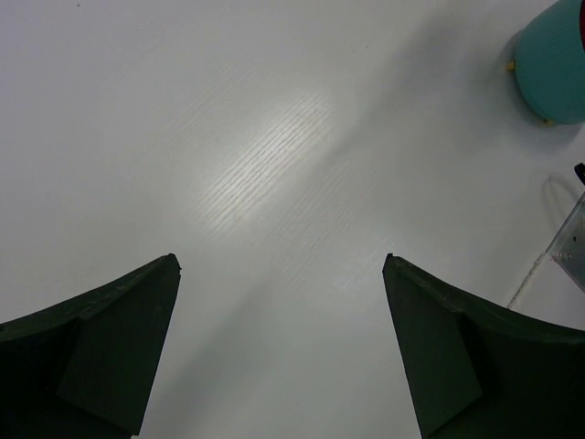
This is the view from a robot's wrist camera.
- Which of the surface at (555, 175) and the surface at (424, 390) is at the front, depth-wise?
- The surface at (424, 390).
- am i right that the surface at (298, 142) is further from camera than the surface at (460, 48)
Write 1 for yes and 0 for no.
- 0
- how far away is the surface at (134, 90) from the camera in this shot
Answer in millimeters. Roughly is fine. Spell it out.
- Three hundred thirty millimetres.
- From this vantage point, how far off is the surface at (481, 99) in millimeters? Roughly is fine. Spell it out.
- Four hundred thirty-nine millimetres.
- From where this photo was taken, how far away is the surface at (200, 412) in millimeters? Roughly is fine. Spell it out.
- Three hundred twenty-six millimetres.
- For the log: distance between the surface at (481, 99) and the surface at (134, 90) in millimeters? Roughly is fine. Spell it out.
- Three hundred ninety-five millimetres.
